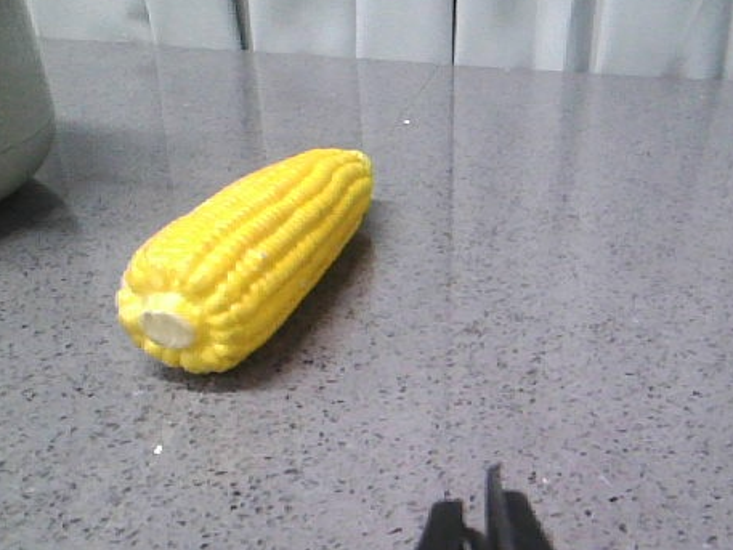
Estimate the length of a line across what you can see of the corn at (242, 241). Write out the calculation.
True size ~ 5.0 cm
Edge pixels: (203, 202), (301, 299)
Size in the image = sqrt((301 - 203)**2 + (299 - 202)**2) = 138 px
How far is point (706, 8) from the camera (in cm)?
67.8
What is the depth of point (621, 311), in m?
0.323
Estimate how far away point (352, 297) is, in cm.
32.7
